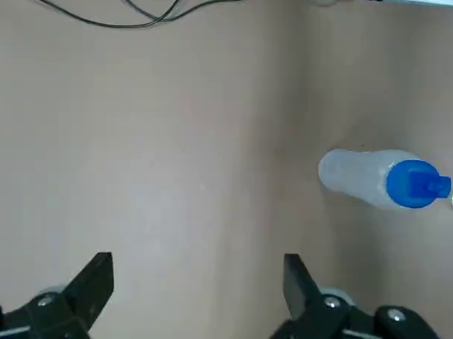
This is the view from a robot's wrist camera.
### How far to go forward till I'm level with the blue cap at (416, 184)?
Still 8.2 in.

### Does aligning the hand with the blue cap at (416, 184) involve moving right? True or false?
True

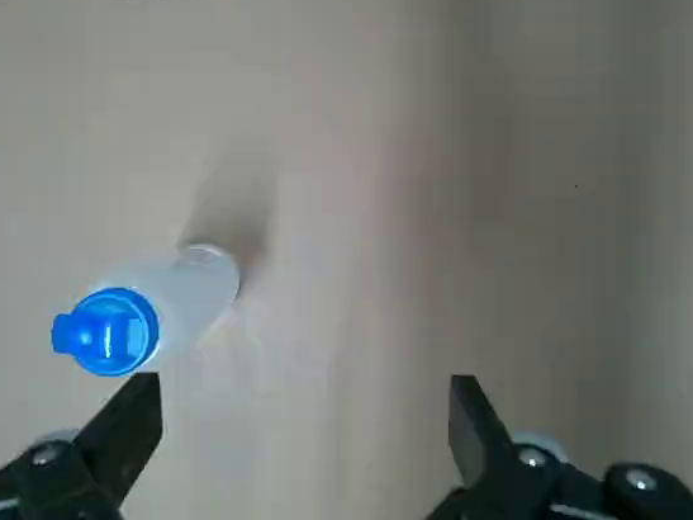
### How far to go forward till I'm level with the blue cap at (110, 332)?
Still 7.0 in.

### Does aligning the hand with the blue cap at (110, 332) involve moving right? True or false?
False

